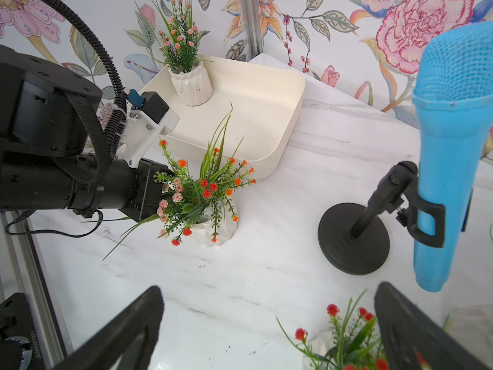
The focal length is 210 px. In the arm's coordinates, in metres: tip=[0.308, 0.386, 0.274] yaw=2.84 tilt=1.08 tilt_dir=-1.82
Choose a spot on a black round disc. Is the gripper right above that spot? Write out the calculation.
Black round disc: pixel (357, 256)
Spot straight below the gripper: (281, 328)
Gap right in the picture ≈ 0.123 m
Gap up in the picture ≈ 0.089 m
Picture right, in the arm's axes = (cos(yaw), sin(yaw)) = (cos(2.84), sin(2.84)) = (-0.955, 0.297)
Picture up, in the arm's axes = (-sin(yaw), cos(yaw)) = (-0.297, -0.955)
Move = gap right × picture right + gap up × picture up = 0.123 × (-0.955, 0.297) + 0.089 × (-0.297, -0.955) = (-0.144, -0.048) m
New position = tip + move = (0.308, 0.386) + (-0.144, -0.048) = (0.164, 0.338) m
Length of the move = √((-0.144)² + (-0.048)²) = 0.152 m
Lined up (within 0.02 m)? 0.152 ≥ 0.02, so no
